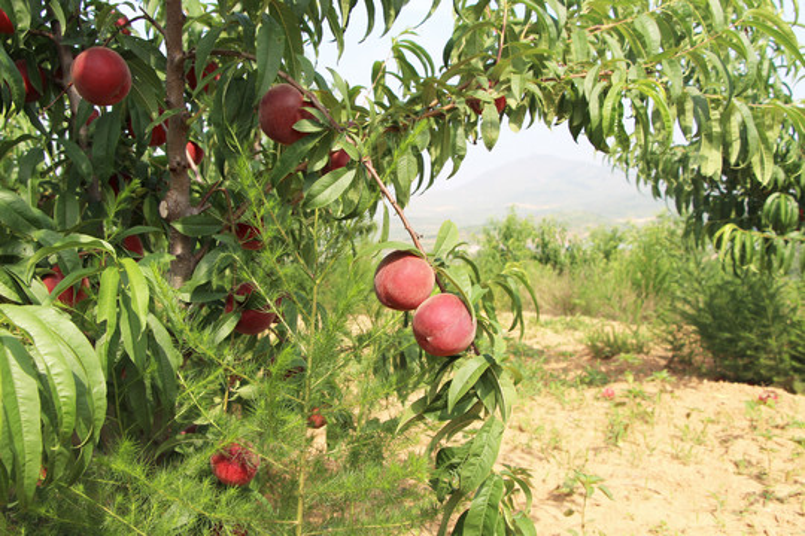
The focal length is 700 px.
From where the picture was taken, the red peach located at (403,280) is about 849 mm away.
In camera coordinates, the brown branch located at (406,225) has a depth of 857 mm.
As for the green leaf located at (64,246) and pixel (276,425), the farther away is pixel (276,425).
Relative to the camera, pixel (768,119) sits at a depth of 1277 mm.
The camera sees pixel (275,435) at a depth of 905 mm.
